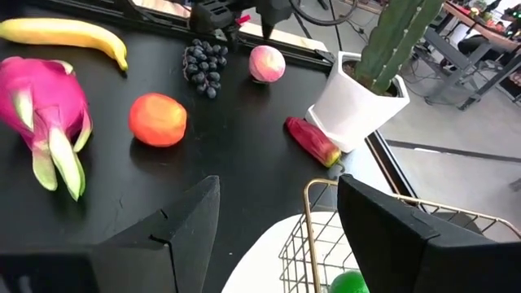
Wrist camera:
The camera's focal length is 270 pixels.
Suppose something hits the long red-green fruit at (310, 137) on the side next to the pink dragon fruit at (44, 109). Does the long red-green fruit at (310, 137) move left or right in the image?
Answer: Right.
After a 90-degree clockwise rotation of the image, is the long red-green fruit at (310, 137) positioned below or above the pink dragon fruit at (44, 109)?
Answer: Below.
If a function returns true when its first argument is farther from the camera, does `check(the pink dragon fruit at (44, 109), the long red-green fruit at (310, 137))` return true?
Answer: No.
